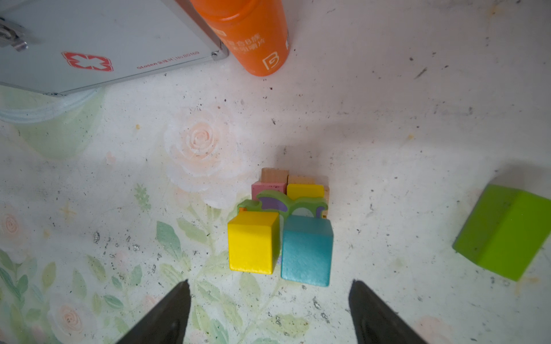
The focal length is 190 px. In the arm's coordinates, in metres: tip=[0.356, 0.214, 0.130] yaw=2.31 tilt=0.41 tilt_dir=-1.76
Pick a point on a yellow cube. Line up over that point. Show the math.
Yellow cube: at (253, 228)
Going straight down, the gripper lands at: (278, 262)
Error right in the picture: about -0.016 m
Error up in the picture: about 0.020 m
Picture right, in the arm's axes = (cos(yaw), sin(yaw)) = (cos(2.31), sin(2.31)) = (-0.674, 0.739)
Picture up, in the arm's axes = (-sin(yaw), cos(yaw)) = (-0.739, -0.674)
Move = error right * picture right + error up * picture up = -0.016 * (-0.674, 0.739) + 0.020 * (-0.739, -0.674) = (-0.004, -0.025) m
Target = tip + move = (0.356, 0.214) + (-0.004, -0.025) = (0.352, 0.189) m
Length of the move = sqrt((-0.004)^2 + (-0.025)^2) = 0.025 m
Lined up before the move (within 0.02 m)? 0.025 >= 0.02, so no
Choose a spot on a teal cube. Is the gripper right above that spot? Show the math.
Teal cube: at (307, 252)
Going straight down, the gripper lands at: (278, 262)
Error right in the picture: about 0.017 m
Error up in the picture: about 0.009 m
Picture right, in the arm's axes = (cos(yaw), sin(yaw)) = (cos(2.31), sin(2.31)) = (-0.674, 0.739)
Picture up, in the arm's axes = (-sin(yaw), cos(yaw)) = (-0.739, -0.674)
Move = error right * picture right + error up * picture up = 0.017 * (-0.674, 0.739) + 0.009 * (-0.739, -0.674) = (-0.018, 0.006) m
Target = tip + move = (0.356, 0.214) + (-0.018, 0.006) = (0.338, 0.220) m
Length of the move = sqrt((-0.018)^2 + 0.006^2) = 0.019 m
Lined up (within 0.02 m)? 0.019 < 0.02, so yes
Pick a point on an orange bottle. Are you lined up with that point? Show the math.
Orange bottle: at (247, 23)
Going straight down, the gripper lands at: (278, 262)
Error right in the picture: about -0.022 m
Error up in the picture: about 0.136 m
Picture right, in the arm's axes = (cos(yaw), sin(yaw)) = (cos(2.31), sin(2.31)) = (-0.674, 0.739)
Picture up, in the arm's axes = (-sin(yaw), cos(yaw)) = (-0.739, -0.674)
Move = error right * picture right + error up * picture up = -0.022 * (-0.674, 0.739) + 0.136 * (-0.739, -0.674) = (-0.086, -0.108) m
Target = tip + move = (0.356, 0.214) + (-0.086, -0.108) = (0.270, 0.106) m
Length of the move = sqrt((-0.086)^2 + (-0.108)^2) = 0.138 m
Lined up (within 0.02 m)? 0.138 >= 0.02, so no
